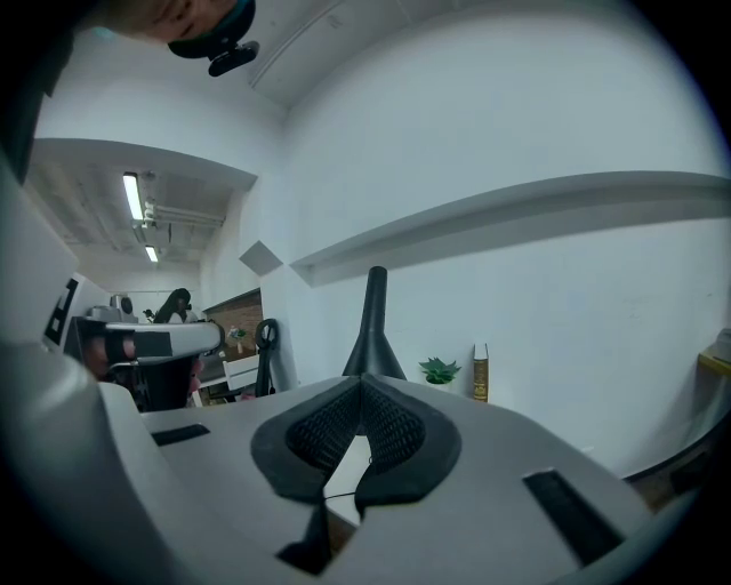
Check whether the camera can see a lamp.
yes

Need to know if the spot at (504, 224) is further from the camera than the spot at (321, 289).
no

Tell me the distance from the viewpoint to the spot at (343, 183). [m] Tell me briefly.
It's about 0.731 m away.

